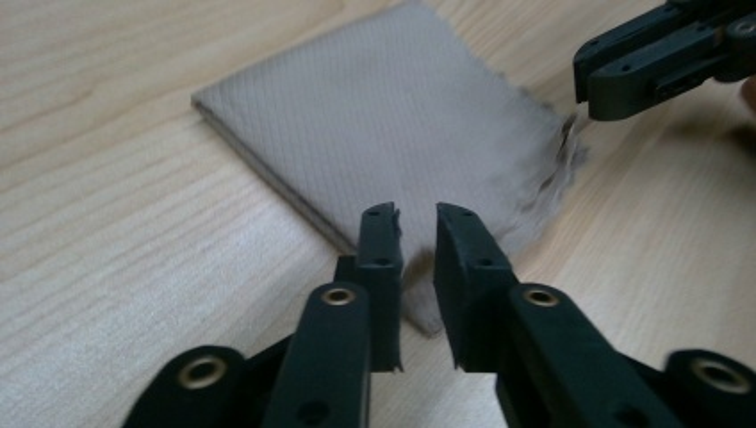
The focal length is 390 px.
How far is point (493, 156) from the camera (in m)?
0.172
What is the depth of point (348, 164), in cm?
15.2
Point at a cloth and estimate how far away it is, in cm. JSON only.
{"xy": [402, 115], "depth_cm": 17.1}
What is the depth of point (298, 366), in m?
0.055
